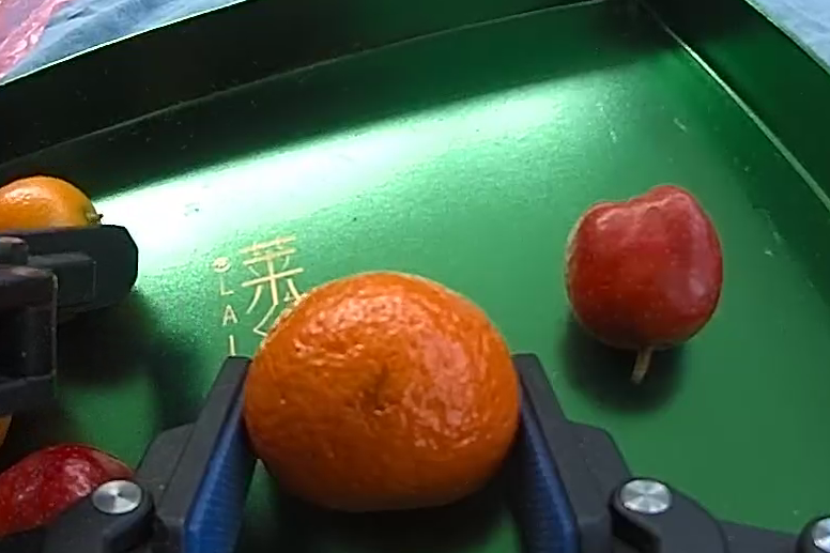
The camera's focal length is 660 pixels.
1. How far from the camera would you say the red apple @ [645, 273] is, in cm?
11.3 cm
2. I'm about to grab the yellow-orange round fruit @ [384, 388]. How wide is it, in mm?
42 mm
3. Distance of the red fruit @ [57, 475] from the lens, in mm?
100 mm
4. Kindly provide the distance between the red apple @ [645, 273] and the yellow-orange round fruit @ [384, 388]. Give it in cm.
5.5 cm
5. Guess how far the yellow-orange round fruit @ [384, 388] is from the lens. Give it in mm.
89 mm
